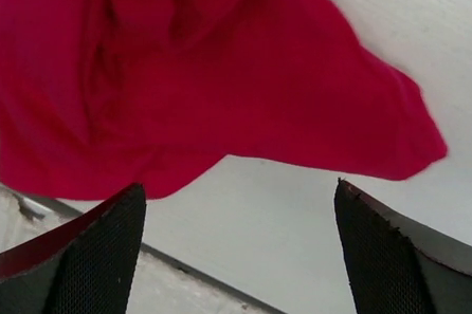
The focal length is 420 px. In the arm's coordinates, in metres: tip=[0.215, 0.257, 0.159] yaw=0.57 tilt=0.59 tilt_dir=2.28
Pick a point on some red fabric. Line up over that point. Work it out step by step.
Red fabric: at (159, 41)
Going straight down, the gripper lands at: (261, 102)
Gap right in the image ≈ -0.060 m
Gap up in the image ≈ 0.041 m
Image right, in the arm's axes = (cos(yaw), sin(yaw)) = (cos(0.57), sin(0.57)) = (0.842, 0.540)
Image up, in the arm's axes = (-sin(yaw), cos(yaw)) = (-0.540, 0.842)
Move = gap right * image right + gap up * image up = -0.060 * (0.842, 0.540) + 0.041 * (-0.540, 0.842) = (-0.073, 0.002) m
Goal = tip + move = (0.215, 0.257) + (-0.073, 0.002) = (0.142, 0.259) m
Distance to move = sqrt((-0.073)^2 + 0.002^2) = 0.073 m
Already lined up (within 0.02 m)? 0.073 >= 0.02, so no
